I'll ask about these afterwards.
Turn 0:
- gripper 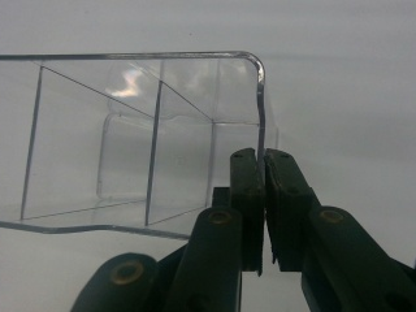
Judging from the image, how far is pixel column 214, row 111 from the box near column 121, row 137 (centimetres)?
Roughly 7.1 cm in a straight line.
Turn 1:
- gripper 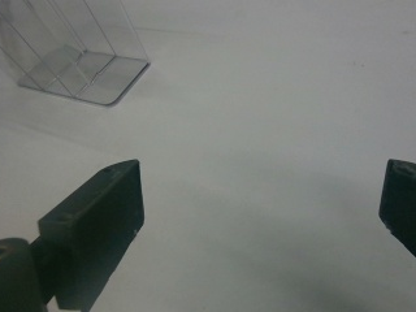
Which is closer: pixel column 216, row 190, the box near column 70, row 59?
It looks like pixel column 216, row 190 is nearer.
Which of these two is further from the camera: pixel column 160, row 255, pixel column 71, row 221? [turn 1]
Looks like pixel column 160, row 255.
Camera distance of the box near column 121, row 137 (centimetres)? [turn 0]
21.0 cm.
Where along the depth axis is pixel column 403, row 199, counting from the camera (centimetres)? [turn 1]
The depth is 7.7 cm.
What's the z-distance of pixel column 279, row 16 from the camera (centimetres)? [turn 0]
Roughly 18.2 cm from the viewpoint.
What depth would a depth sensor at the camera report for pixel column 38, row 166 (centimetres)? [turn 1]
Around 21.7 cm.
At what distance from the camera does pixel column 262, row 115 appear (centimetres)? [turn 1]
Pixel column 262, row 115 sits about 18.9 cm away.
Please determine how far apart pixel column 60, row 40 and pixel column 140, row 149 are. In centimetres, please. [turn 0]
~11.3 cm
